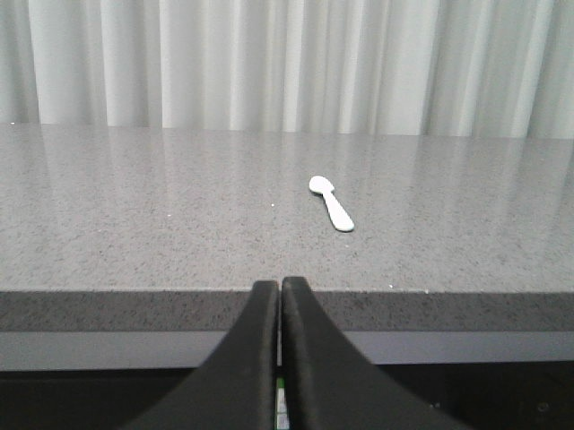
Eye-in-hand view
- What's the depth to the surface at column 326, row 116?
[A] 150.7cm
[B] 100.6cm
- B
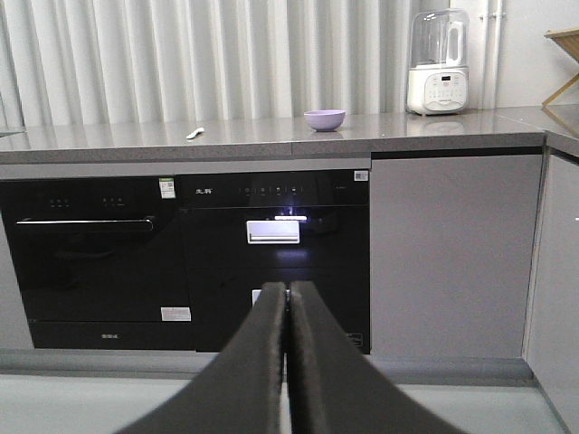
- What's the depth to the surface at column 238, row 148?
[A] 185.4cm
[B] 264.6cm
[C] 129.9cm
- C
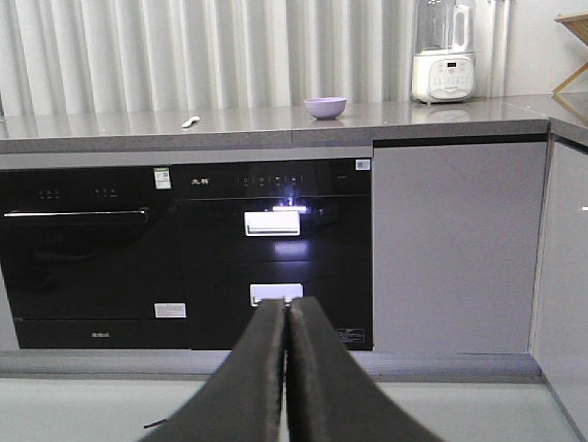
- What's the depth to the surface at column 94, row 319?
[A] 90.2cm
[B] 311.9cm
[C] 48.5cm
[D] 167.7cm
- D
